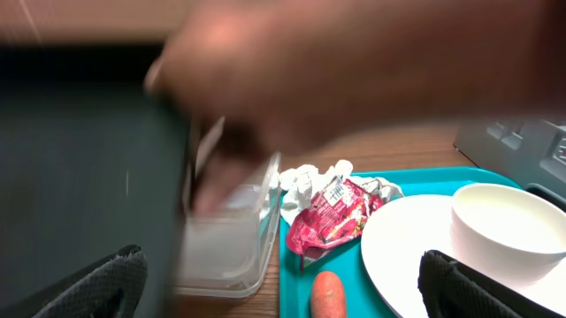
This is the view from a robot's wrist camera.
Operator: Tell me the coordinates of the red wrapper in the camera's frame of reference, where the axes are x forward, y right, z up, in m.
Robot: (0.322, 0.054, -0.064)
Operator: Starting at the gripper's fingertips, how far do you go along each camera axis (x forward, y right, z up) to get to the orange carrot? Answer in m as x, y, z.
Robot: (0.142, 0.037, -0.080)
